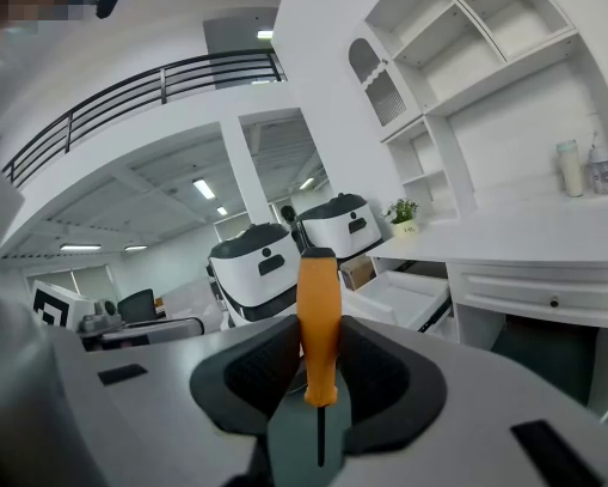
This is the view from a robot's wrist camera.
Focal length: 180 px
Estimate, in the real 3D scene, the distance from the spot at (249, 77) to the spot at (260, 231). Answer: 2.40 metres
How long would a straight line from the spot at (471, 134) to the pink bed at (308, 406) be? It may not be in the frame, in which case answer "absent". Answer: absent
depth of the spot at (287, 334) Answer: 0.10 metres
